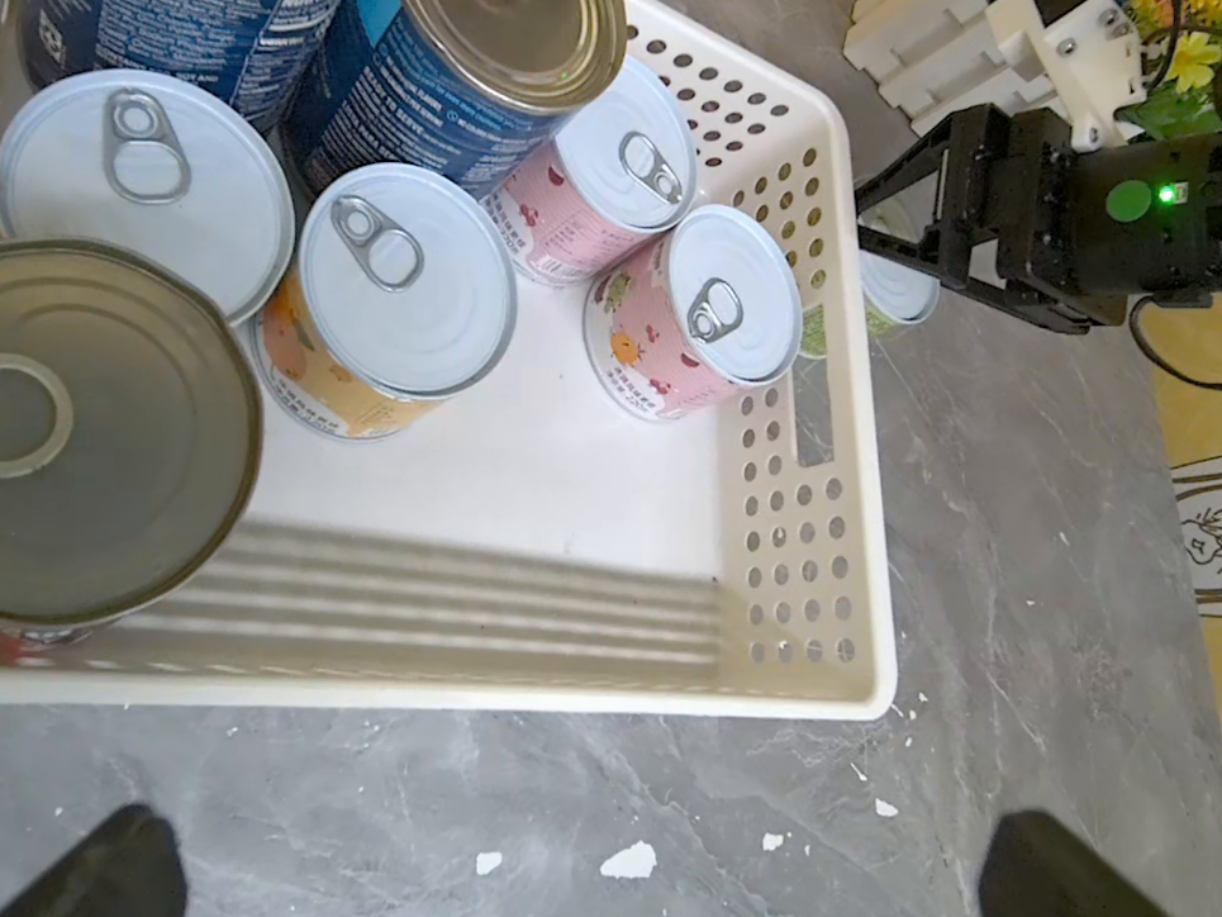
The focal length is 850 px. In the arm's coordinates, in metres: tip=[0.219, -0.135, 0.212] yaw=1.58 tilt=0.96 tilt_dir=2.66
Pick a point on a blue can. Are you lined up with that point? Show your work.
Blue can: at (472, 47)
Going straight down, the gripper lands at: (190, 755)
Error right in the image: about 0.033 m
Error up in the image: about 0.185 m
Image right, in the arm's axes = (cos(yaw), sin(yaw)) = (cos(1.58), sin(1.58)) = (-0.009, 1.000)
Image up, in the arm's axes = (-sin(yaw), cos(yaw)) = (-1.000, -0.009)
Move = error right * image right + error up * image up = 0.033 * (-0.009, 1.000) + 0.185 * (-1.000, -0.009) = (-0.185, 0.031) m
Goal = tip + move = (0.219, -0.135) + (-0.185, 0.031) = (0.034, -0.104) m
Distance to move = sqrt((-0.185)^2 + 0.031^2) = 0.188 m
Lined up (within 0.02 m)? 0.188 >= 0.02, so no
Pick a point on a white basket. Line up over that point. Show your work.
White basket: at (548, 554)
Going straight down, the gripper lands at: (190, 755)
Error right in the image: about 0.129 m
Error up in the image: about 0.067 m
Image right, in the arm's axes = (cos(yaw), sin(yaw)) = (cos(1.58), sin(1.58)) = (-0.009, 1.000)
Image up, in the arm's axes = (-sin(yaw), cos(yaw)) = (-1.000, -0.009)
Move = error right * image right + error up * image up = 0.129 * (-0.009, 1.000) + 0.067 * (-1.000, -0.009) = (-0.068, 0.128) m
Goal = tip + move = (0.219, -0.135) + (-0.068, 0.128) = (0.151, -0.007) m
Distance to move = sqrt((-0.068)^2 + 0.128^2) = 0.145 m
Already lined up (within 0.02 m)? 0.145 >= 0.02, so no
